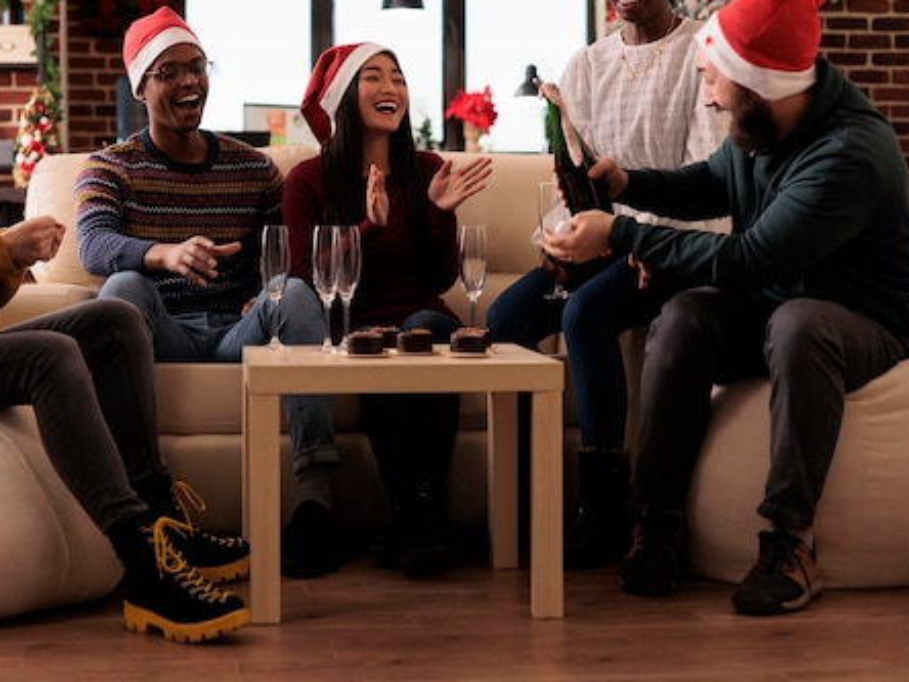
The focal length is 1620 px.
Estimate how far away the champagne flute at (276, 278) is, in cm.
287.7
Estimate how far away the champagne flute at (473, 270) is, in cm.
292.0
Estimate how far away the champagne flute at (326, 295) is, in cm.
283.6
